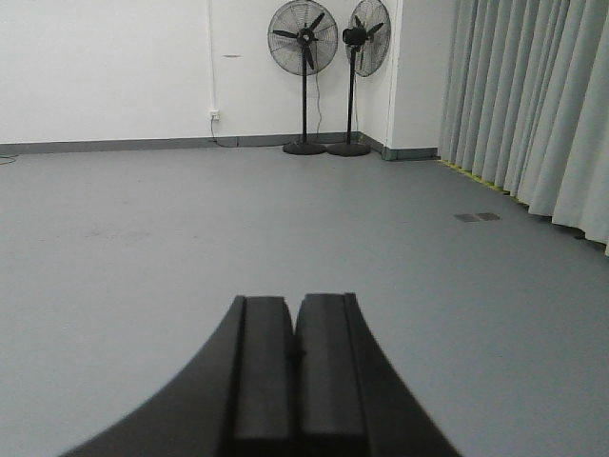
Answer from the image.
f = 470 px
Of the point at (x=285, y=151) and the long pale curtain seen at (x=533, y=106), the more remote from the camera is the point at (x=285, y=151).
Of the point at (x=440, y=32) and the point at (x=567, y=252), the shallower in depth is the point at (x=567, y=252).
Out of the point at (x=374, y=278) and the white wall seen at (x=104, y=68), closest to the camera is the point at (x=374, y=278).
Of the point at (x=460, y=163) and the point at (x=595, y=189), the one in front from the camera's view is the point at (x=595, y=189).
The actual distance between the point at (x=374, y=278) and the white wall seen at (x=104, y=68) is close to 3.12 metres.
